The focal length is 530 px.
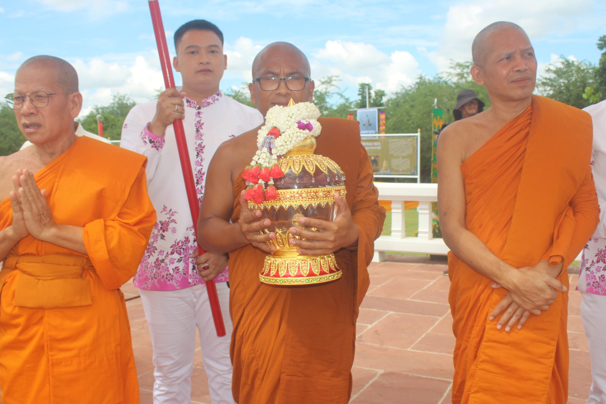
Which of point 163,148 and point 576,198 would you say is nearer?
point 576,198

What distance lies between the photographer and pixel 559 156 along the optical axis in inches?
95.0

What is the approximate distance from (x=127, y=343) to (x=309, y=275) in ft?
3.89

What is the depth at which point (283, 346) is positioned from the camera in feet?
7.75

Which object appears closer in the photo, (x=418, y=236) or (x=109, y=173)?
(x=109, y=173)

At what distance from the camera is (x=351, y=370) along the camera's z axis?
420cm

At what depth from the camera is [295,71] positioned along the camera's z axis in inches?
96.5

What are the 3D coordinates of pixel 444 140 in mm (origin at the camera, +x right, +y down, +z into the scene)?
(699, -306, 2630)

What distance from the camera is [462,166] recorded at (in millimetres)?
2574

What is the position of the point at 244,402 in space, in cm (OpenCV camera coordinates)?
(-27, 92, 245)

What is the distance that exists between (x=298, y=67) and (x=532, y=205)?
48.4 inches

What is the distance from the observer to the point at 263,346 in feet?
7.86

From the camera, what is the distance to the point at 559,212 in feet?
8.01

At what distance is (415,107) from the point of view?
110 ft

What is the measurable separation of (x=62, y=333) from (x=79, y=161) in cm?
81

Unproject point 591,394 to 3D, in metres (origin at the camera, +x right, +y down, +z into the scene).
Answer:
(1.53, 1.02, 2.81)

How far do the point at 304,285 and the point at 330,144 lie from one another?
0.72m

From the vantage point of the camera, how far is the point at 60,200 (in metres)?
2.51

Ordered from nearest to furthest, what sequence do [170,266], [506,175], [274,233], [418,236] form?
[274,233] → [506,175] → [170,266] → [418,236]

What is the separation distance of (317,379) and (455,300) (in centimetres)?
82

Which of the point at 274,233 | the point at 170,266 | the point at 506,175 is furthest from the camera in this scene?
the point at 170,266

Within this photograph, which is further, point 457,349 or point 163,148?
point 163,148

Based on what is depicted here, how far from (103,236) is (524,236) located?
190cm
